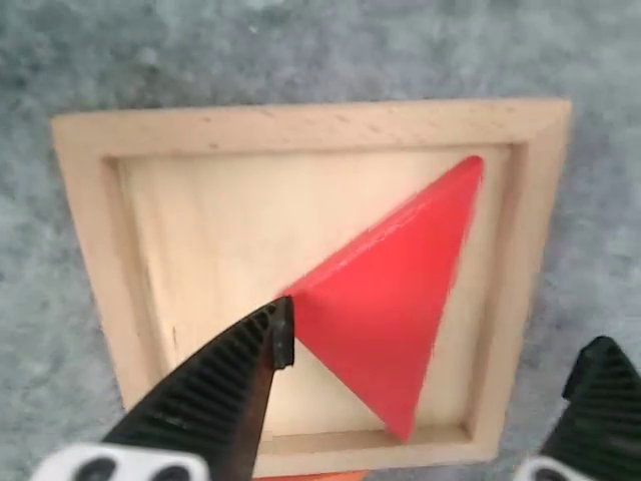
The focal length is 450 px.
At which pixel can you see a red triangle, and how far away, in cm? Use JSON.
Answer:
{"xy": [391, 302], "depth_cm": 13.0}

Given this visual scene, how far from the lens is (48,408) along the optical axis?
14.6 centimetres

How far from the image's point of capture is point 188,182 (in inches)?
4.60

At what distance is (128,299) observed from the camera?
0.125 meters

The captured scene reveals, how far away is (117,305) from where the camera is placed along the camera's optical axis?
125 mm

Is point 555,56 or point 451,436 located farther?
point 451,436

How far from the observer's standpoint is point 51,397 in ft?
0.475

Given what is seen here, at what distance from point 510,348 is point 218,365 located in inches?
3.71

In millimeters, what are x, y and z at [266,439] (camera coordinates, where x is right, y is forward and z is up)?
(-22, 157, -69)

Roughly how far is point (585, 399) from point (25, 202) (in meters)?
0.138

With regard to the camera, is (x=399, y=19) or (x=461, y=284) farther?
(x=461, y=284)

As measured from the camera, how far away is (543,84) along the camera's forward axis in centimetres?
11.9

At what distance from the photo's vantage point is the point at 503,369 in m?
0.147

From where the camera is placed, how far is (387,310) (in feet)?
0.429

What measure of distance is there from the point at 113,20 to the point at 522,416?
180mm

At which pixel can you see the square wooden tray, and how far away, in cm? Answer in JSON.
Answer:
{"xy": [91, 252], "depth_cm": 11.7}

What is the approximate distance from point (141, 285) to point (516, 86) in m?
0.114

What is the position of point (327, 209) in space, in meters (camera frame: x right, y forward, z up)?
(-0.001, 0.124, 0.009)

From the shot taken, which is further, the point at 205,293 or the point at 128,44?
the point at 205,293
